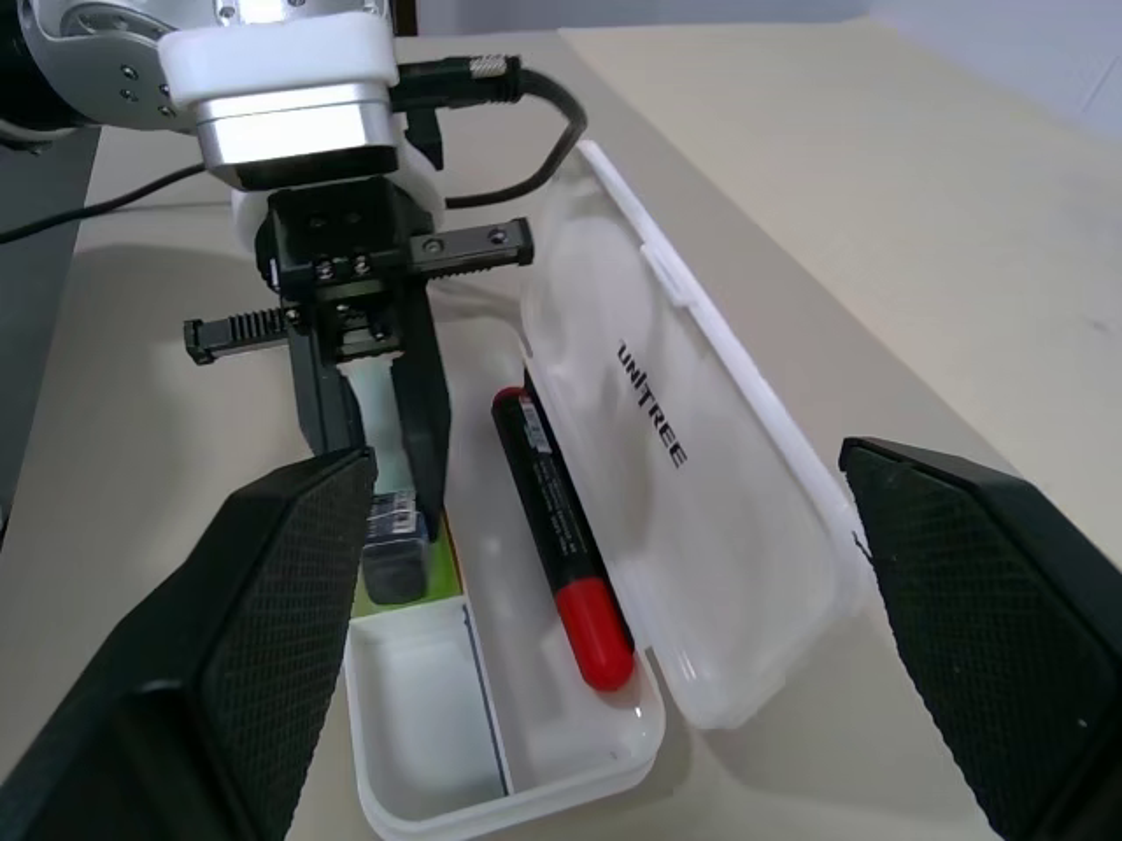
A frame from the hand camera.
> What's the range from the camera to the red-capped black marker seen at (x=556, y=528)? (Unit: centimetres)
Close to 23.1 centimetres.
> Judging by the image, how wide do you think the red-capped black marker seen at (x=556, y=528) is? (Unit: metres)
Roughly 0.018 metres.
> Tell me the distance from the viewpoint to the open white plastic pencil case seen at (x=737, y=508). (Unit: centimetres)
Roughly 17.5 centimetres from the viewpoint.
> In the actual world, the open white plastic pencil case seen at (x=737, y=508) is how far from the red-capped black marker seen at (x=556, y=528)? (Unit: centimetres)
7.4 centimetres
